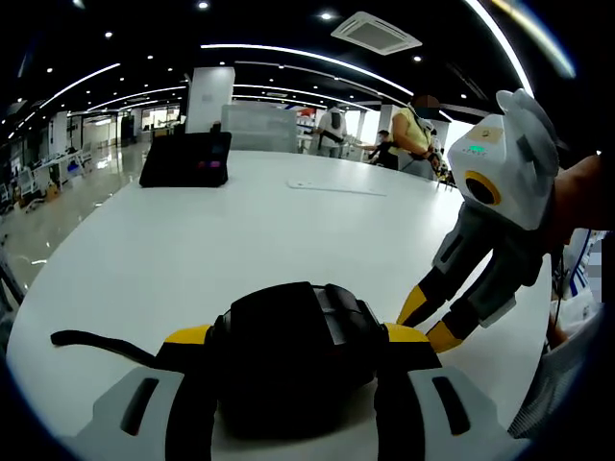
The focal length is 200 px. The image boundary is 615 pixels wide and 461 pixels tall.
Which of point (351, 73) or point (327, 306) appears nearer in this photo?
point (327, 306)

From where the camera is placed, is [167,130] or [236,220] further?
[167,130]

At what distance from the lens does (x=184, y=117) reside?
162.78 inches

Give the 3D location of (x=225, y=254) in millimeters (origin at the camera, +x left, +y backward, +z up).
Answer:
(91, -229, -25)

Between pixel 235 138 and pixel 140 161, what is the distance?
4.156m

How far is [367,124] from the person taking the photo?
5.382 m

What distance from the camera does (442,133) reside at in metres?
4.705

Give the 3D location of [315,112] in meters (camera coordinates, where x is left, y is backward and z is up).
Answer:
(-0.382, -5.132, 3.486)

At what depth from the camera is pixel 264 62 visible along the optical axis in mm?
3566

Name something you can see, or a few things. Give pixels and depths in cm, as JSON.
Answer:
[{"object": "tape measure", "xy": [289, 376], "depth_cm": 6.2}]

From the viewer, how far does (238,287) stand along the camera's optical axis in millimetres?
189

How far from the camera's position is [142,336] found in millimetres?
113

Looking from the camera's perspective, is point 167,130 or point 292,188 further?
point 167,130

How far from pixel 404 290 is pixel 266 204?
0.908 feet

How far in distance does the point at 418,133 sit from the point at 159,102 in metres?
6.420

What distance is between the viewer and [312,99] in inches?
201.34

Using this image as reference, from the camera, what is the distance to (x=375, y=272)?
24.2cm

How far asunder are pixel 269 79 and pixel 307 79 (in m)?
1.092
